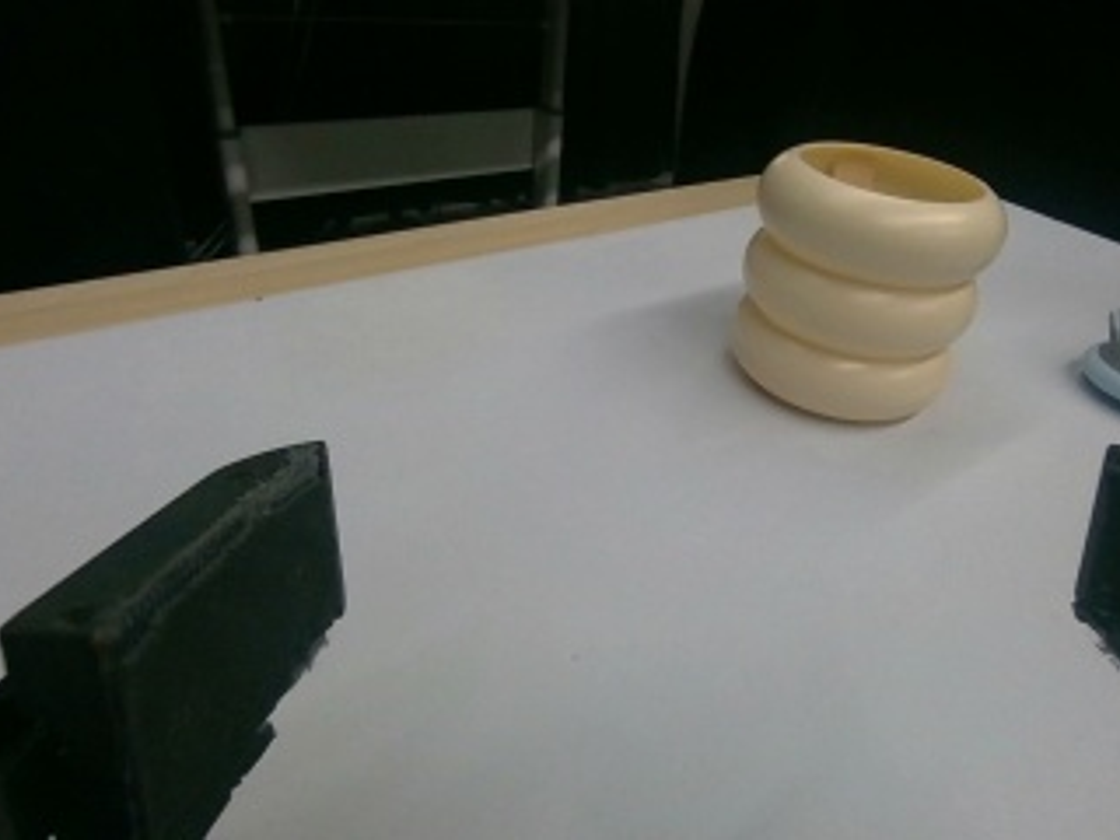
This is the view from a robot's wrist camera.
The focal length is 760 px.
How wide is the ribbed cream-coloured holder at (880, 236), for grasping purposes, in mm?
approximately 95 mm

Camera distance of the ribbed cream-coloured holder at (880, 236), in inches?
approximately 11.2 in

